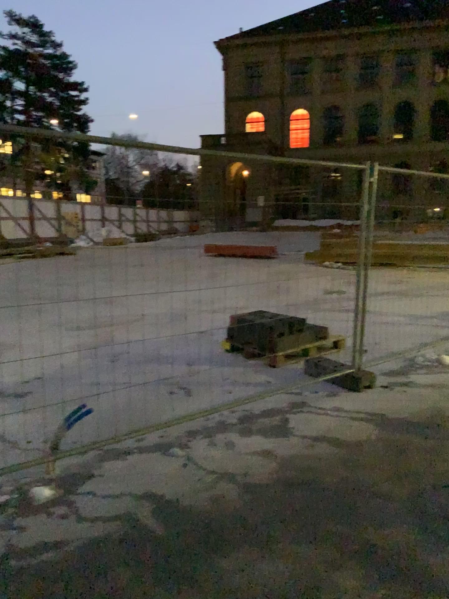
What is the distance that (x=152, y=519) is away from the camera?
251cm

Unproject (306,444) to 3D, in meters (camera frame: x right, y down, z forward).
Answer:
(0.56, 1.03, 3.37)

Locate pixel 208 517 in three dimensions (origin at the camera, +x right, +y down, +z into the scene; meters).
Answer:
(-0.08, 1.15, 2.54)

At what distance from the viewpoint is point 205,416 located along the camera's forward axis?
3785 millimetres

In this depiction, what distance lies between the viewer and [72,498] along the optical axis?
267 cm

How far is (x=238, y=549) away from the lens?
230 centimetres

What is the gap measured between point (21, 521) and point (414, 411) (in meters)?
2.93

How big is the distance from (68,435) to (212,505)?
128cm

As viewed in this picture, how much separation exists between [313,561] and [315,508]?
0.42 metres

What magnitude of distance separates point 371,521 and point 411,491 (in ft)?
1.38

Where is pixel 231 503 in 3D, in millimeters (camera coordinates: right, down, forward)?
(43, 1132, 2668)

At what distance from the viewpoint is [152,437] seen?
341cm

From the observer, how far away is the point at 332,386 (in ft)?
14.7

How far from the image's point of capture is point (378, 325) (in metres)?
4.92

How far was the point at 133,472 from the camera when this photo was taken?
9.68 feet

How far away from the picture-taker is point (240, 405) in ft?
13.2
